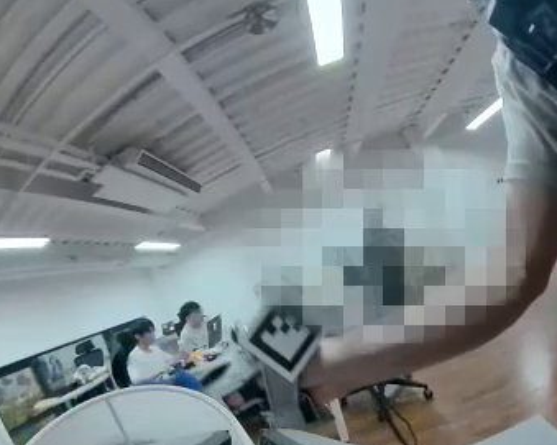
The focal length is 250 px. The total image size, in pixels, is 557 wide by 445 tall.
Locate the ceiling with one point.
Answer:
(115, 45)

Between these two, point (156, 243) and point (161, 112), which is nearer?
point (161, 112)

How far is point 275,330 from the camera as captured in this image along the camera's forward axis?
0.679 ft

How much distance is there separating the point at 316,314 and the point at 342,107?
398.8 cm

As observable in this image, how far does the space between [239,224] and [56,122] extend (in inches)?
149.76

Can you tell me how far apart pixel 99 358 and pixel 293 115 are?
4.467 metres

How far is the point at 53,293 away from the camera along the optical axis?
2868 mm

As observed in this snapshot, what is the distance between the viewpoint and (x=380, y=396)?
144.9cm

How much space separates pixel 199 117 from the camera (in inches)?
105.27

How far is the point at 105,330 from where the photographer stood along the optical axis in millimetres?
3513

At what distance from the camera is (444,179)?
15.231 ft

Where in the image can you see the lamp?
(115, 439)

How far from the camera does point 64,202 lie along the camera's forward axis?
7.018 feet

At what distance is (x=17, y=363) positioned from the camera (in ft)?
5.977

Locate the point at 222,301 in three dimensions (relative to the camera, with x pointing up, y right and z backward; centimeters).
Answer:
(-161.3, -114.9, -487.9)

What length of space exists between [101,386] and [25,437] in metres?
1.352

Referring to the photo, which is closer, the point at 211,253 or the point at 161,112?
the point at 161,112

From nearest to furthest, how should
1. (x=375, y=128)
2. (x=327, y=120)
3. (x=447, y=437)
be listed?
(x=447, y=437) < (x=327, y=120) < (x=375, y=128)

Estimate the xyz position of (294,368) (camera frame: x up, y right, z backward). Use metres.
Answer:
(-0.130, 0.019, -0.198)
